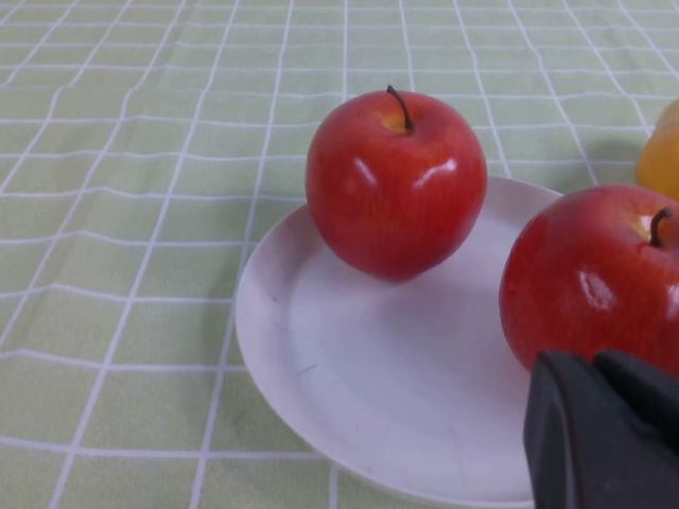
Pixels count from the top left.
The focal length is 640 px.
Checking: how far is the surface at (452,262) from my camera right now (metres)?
around 0.314 metres

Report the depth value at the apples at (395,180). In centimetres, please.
around 25.4 centimetres

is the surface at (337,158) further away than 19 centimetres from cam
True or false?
true

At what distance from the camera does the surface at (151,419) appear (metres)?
around 0.251 metres

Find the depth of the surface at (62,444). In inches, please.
around 9.6 inches

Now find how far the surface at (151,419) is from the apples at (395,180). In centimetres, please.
around 13.4 centimetres

